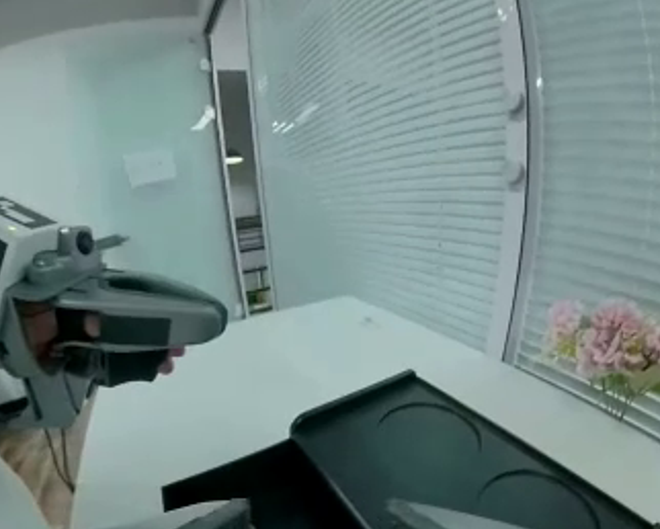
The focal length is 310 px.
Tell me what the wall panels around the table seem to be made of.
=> The wall panels seem to be made of glass.
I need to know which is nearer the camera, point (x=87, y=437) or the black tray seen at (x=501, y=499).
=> the black tray seen at (x=501, y=499)
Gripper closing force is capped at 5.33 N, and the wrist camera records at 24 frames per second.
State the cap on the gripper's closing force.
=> 5.33 N
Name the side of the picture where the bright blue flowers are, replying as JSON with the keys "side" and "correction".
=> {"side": "right", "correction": "The flowers are pink, not bright blue."}
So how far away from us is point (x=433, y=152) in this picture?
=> ~55.2 centimetres
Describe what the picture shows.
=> A white table by glass panels with blinds holds a dark tray with circular outlines, with pink flowers on the right and a grey hand-held device on the left.
